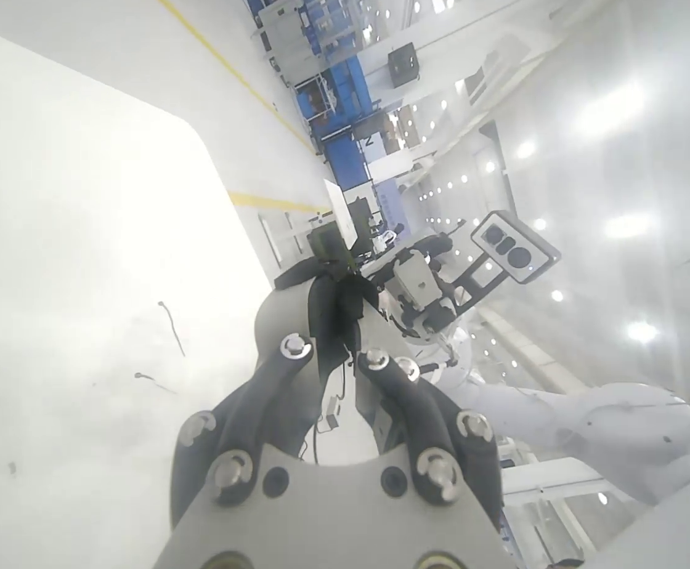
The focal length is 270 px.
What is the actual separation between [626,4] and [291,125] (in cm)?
460.1

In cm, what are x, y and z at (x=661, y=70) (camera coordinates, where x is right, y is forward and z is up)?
(364.2, 321.9, 246.1)

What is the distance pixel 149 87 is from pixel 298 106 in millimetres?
5025

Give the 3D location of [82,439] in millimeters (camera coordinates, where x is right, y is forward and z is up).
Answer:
(-241, 249, -143)

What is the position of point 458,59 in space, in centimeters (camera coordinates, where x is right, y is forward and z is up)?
(219.7, 538.0, 435.5)

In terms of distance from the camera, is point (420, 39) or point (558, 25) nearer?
point (558, 25)

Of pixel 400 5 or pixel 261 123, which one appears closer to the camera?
pixel 261 123

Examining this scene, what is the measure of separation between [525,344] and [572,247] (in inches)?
83.49

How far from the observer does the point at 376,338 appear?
10.3cm

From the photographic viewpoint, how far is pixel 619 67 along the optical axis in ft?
11.782

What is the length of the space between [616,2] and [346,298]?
19.596 ft

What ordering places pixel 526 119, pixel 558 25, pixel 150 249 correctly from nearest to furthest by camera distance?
pixel 150 249 → pixel 558 25 → pixel 526 119

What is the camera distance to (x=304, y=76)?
5.171 meters

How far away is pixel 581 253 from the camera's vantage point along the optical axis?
15.009 ft

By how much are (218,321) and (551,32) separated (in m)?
6.273

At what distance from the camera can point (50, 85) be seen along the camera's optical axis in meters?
0.332

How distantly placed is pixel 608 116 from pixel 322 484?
5710 mm

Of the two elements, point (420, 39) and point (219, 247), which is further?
point (420, 39)

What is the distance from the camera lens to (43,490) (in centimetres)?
21.5

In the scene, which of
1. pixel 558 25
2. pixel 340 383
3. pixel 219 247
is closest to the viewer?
pixel 219 247

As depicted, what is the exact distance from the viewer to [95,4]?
4.497ft

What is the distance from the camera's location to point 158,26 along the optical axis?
1.851 m

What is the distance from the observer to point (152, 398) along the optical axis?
0.323 metres
